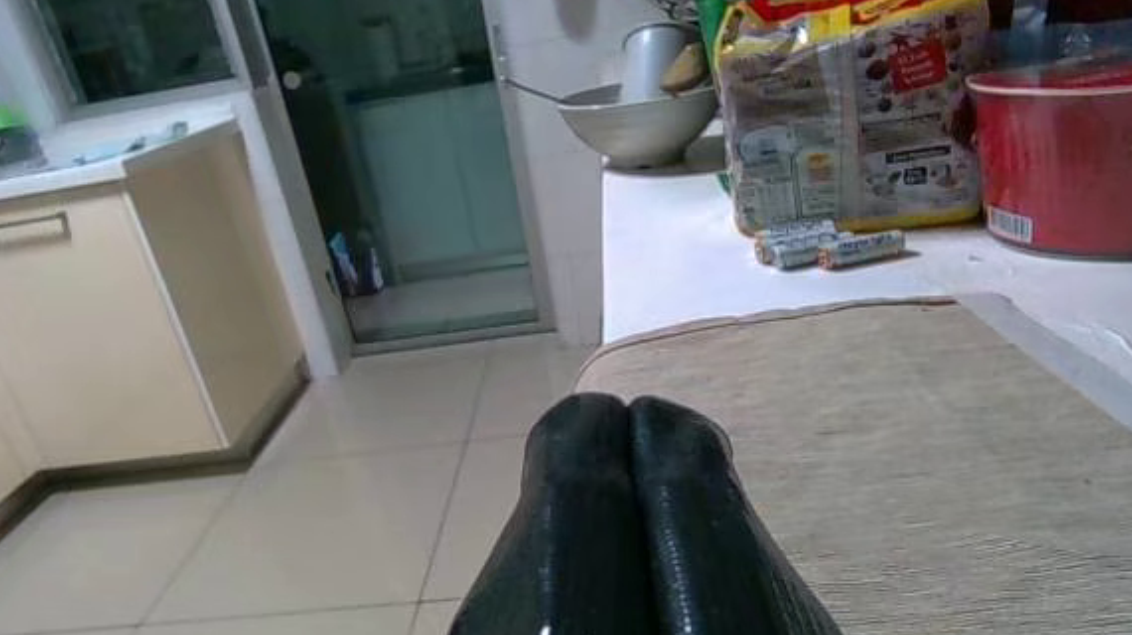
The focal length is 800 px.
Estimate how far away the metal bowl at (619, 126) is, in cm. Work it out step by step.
True span ~ 12.1 cm
Edges: (570, 126), (706, 126)
Apparent span = 706 - 570 = 136 px
Distance from the camera = focal length * true span / apparent span = 800 * 12.1 / 136 = 71.2 cm
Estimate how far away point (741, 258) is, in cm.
48.3
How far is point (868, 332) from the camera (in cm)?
36.1
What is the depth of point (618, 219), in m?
0.610
